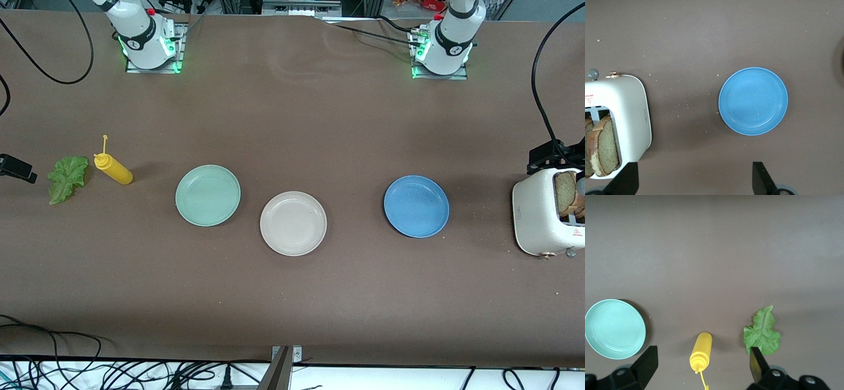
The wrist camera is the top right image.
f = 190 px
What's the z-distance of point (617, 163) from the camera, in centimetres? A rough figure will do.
43

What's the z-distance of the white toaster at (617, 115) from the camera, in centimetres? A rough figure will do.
40

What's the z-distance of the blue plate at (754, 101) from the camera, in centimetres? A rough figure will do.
57

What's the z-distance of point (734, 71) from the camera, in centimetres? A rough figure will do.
56

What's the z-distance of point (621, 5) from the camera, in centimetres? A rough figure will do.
51

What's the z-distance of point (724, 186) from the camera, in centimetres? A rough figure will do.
63

